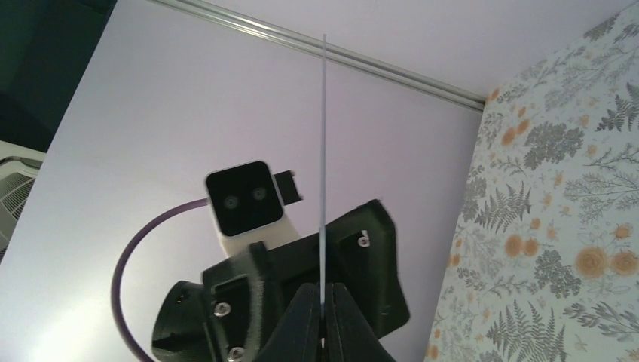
**What is the direct line distance between the point at <96, 151> and the point at <266, 263> (m)? Reply in plain English.**
That's roughly 0.812 m.

**What's the camera depth reading for the point at <571, 216> (m)? Reply in plain English.**
Estimated at 0.462 m.

**Say the depth of the point at <96, 151>. Report lengths in m. Reply in plain English.**
0.738 m or so.

